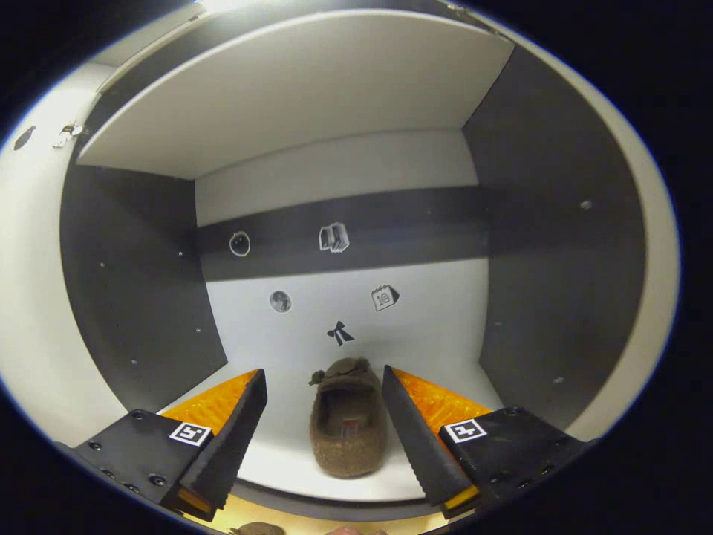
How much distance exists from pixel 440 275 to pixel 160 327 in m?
0.438

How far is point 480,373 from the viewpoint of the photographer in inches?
12.23

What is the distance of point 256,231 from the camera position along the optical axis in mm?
359

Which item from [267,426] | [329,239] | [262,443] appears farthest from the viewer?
[329,239]

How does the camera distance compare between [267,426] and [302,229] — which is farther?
[302,229]

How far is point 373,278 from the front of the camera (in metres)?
0.349

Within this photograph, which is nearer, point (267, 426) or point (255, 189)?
point (267, 426)

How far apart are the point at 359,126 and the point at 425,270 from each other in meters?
0.255

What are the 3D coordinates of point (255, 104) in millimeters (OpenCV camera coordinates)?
(-99, -203, 181)

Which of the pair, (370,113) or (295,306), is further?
(295,306)

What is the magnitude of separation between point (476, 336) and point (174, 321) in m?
0.497

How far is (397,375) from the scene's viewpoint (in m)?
0.134

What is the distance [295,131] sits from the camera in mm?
274

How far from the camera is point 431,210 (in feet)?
1.073

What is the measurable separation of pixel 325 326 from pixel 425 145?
362mm

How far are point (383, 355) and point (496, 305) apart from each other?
19.8 cm

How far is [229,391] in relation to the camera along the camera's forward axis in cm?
10.1

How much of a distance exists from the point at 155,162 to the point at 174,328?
12.06 inches

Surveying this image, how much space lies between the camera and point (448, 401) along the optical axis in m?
0.096

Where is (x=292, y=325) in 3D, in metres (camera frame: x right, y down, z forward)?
(-0.103, 0.109, 0.373)

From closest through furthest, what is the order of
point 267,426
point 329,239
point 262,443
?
point 262,443
point 267,426
point 329,239

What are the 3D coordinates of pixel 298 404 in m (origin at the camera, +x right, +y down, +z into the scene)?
(-0.078, 0.230, 0.288)

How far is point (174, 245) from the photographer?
31.2 cm
